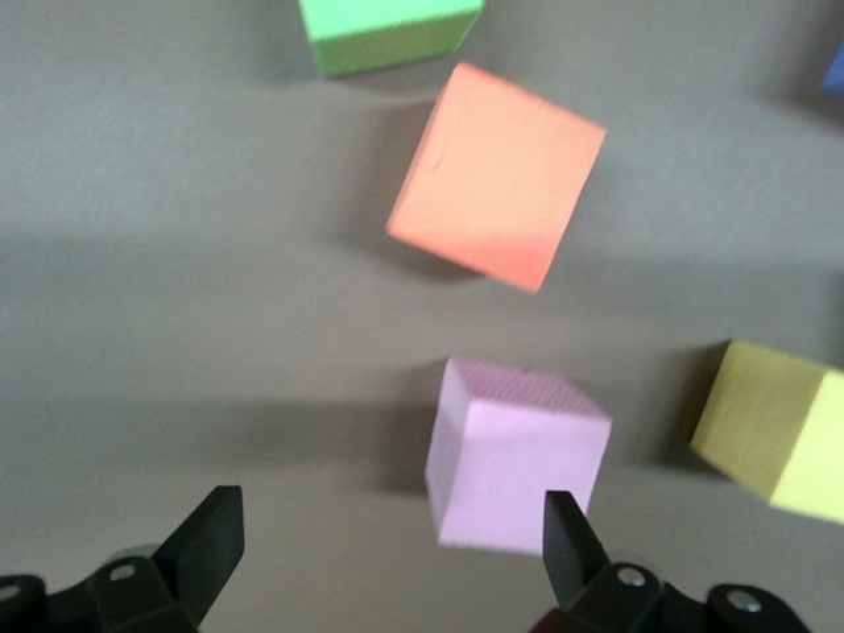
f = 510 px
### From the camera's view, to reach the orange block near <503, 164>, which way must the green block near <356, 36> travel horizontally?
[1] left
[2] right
2

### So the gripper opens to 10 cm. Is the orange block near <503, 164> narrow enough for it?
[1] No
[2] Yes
2

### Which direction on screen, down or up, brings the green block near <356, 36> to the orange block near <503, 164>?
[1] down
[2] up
1

